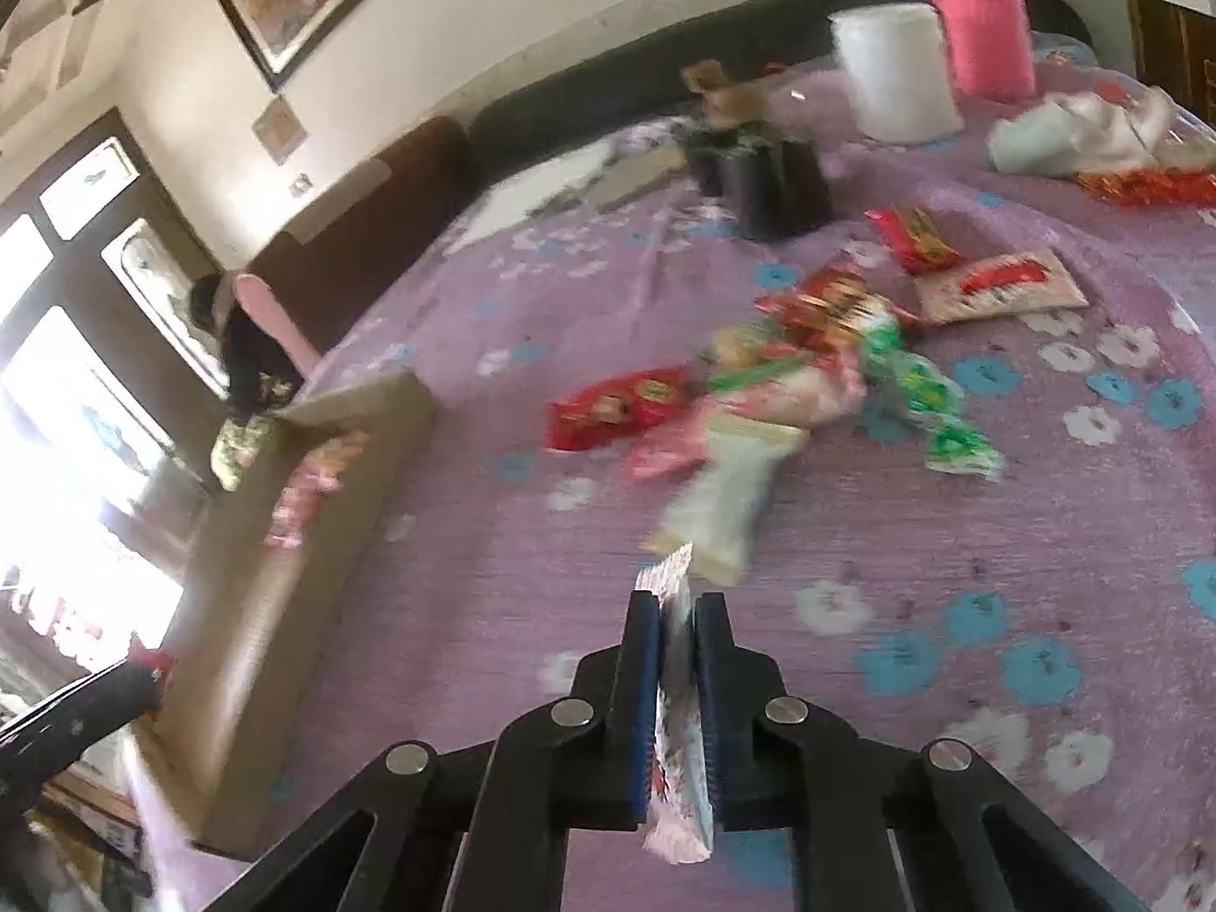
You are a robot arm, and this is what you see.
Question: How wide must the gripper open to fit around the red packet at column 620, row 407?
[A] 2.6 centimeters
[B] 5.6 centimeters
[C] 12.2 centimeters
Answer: A

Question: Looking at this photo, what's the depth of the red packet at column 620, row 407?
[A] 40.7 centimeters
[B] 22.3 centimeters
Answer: B

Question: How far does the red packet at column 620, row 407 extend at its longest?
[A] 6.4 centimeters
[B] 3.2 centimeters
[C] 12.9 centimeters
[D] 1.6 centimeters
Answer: A

